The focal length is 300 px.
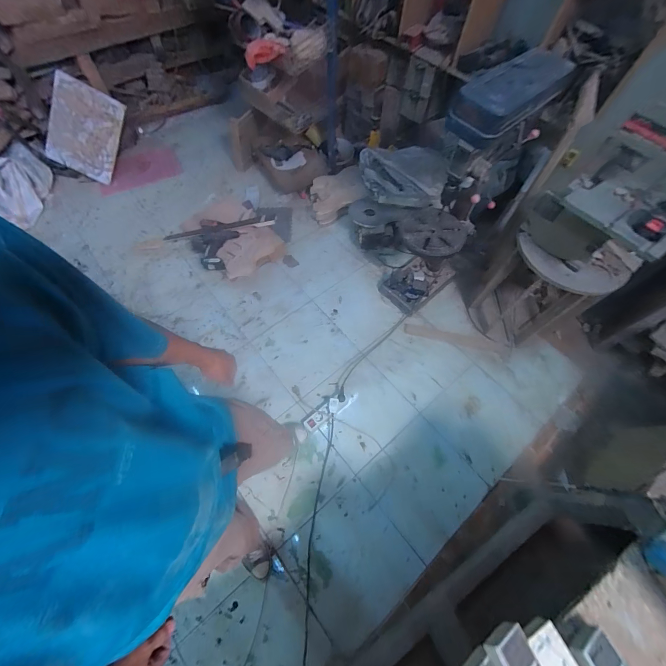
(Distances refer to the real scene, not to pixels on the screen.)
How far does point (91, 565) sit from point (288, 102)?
6.674ft

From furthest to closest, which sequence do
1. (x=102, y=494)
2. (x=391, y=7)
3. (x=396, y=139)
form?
(x=396, y=139), (x=391, y=7), (x=102, y=494)

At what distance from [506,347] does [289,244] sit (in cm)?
130.7

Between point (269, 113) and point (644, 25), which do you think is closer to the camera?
point (644, 25)

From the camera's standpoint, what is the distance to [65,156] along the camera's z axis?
1898mm

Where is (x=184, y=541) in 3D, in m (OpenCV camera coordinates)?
(-0.164, 0.231, 0.337)

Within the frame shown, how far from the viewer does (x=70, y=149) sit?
74.02 inches

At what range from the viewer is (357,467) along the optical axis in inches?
49.82

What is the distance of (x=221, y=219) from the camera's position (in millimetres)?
1730

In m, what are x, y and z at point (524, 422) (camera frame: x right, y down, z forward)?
(0.874, 0.408, 1.387)

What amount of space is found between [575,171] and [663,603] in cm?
116.5

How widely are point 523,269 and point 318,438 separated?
4.271 ft

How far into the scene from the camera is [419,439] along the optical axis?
1.331 m

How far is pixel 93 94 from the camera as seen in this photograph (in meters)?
1.774

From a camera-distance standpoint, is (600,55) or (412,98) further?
(412,98)

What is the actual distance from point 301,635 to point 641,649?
927 mm

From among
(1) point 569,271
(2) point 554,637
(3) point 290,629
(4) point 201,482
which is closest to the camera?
(4) point 201,482

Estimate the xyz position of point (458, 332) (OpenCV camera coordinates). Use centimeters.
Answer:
(65.9, -0.4, 160.3)

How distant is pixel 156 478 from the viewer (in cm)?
26.7

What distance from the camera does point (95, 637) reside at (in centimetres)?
23.3

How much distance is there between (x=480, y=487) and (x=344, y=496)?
1.817ft

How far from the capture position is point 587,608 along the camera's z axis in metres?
0.525

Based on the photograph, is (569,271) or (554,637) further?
(569,271)
